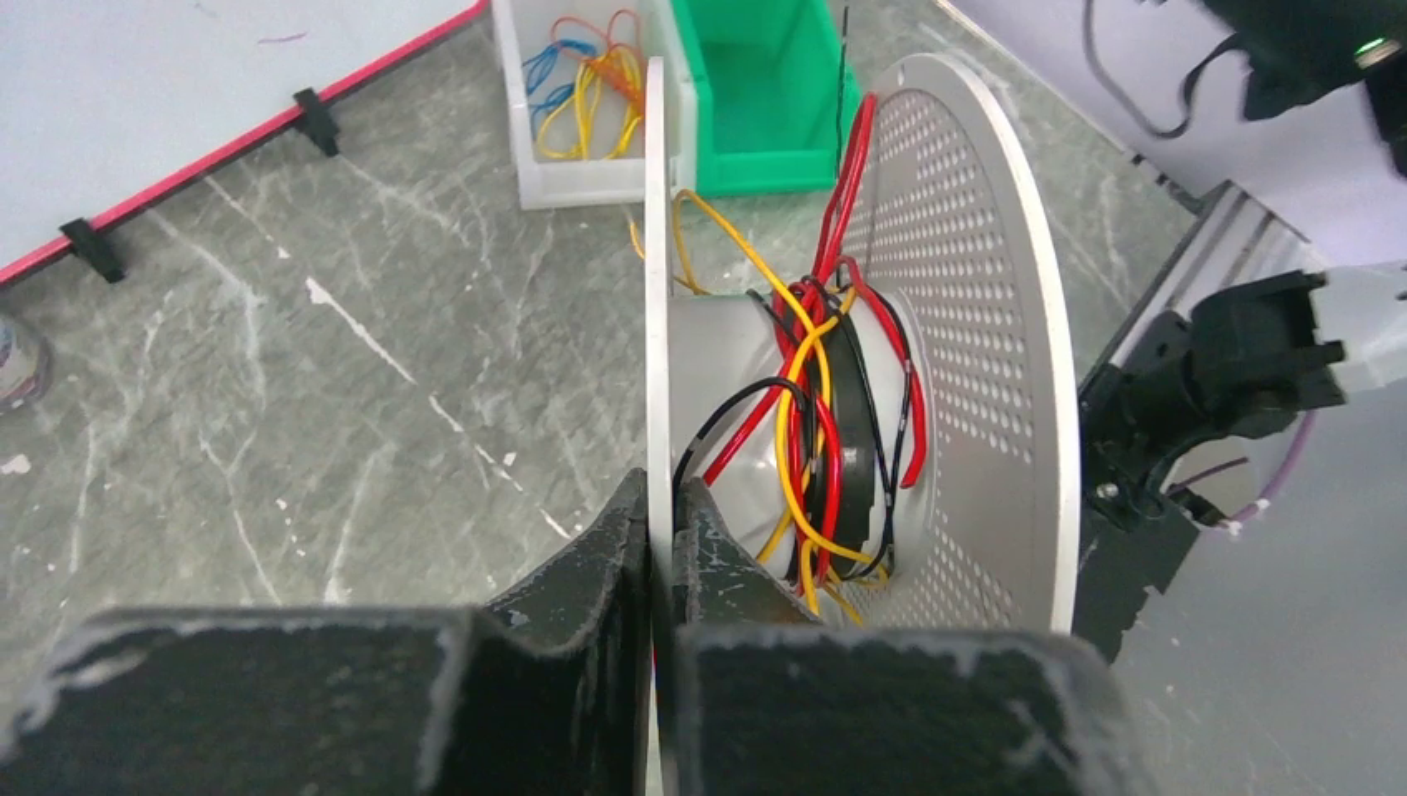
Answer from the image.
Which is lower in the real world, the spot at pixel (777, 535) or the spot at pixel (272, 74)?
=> the spot at pixel (272, 74)
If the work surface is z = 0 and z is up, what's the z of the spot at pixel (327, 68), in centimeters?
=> around 3.7 centimeters
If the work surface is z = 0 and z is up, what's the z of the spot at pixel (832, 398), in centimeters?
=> around 29.7 centimeters
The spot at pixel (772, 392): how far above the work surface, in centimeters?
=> around 29.5 centimeters
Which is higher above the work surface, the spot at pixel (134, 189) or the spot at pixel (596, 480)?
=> the spot at pixel (134, 189)
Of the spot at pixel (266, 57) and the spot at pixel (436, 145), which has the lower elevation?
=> the spot at pixel (436, 145)
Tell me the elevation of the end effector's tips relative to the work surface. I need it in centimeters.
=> around 29.6 centimeters
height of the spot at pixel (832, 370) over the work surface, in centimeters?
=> around 29.8 centimeters
